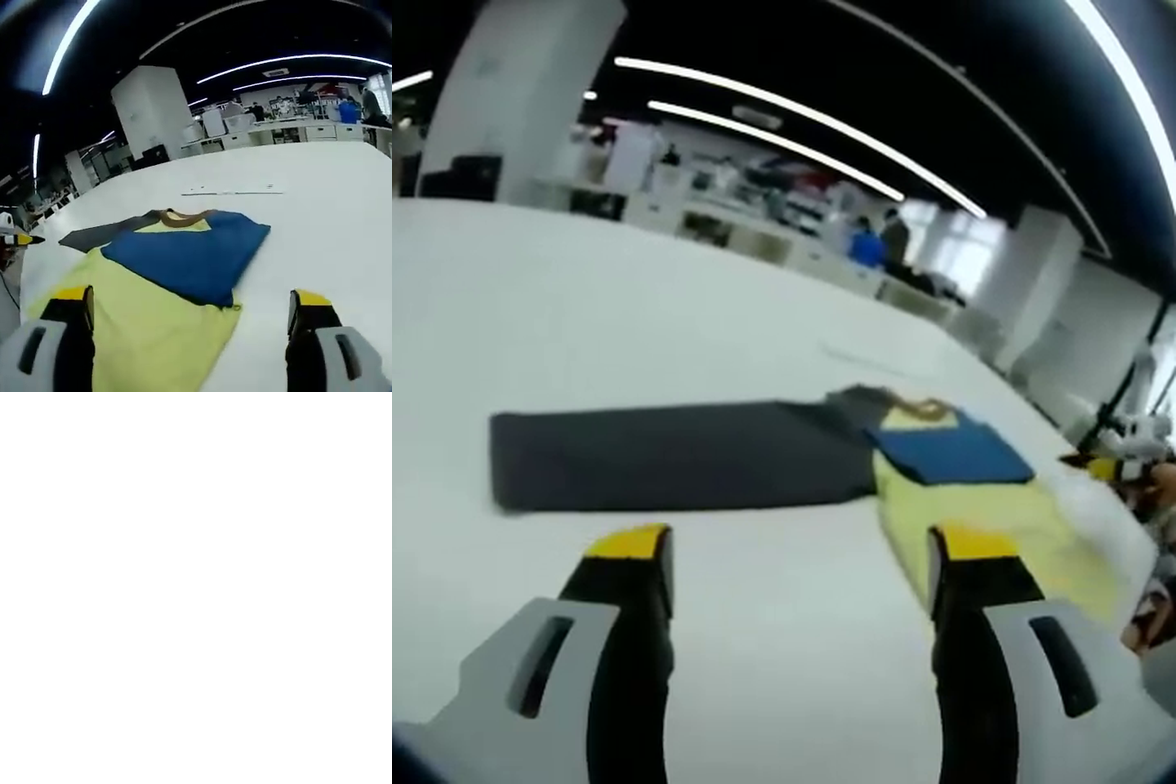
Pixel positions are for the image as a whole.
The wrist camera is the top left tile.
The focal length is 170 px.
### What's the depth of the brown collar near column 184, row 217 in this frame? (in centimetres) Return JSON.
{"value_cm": 36.0}

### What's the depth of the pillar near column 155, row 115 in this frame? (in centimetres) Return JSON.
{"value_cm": 256.0}

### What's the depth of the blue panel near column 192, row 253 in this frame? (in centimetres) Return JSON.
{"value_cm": 24.0}

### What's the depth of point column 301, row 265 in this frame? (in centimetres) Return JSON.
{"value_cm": 16.5}

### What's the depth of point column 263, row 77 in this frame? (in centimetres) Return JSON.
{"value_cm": 459.3}

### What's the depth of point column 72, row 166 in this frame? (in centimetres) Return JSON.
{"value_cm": 482.2}

